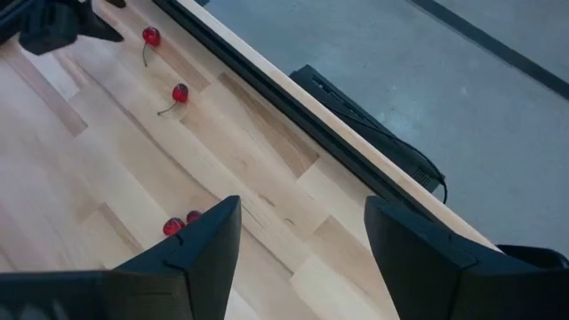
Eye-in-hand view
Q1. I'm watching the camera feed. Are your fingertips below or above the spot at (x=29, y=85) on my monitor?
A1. Below.

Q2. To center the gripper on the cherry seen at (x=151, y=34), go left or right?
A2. Left.

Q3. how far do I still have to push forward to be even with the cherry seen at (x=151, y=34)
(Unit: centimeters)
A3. 32.9 cm.

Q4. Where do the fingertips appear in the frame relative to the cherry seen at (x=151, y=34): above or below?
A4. Below.

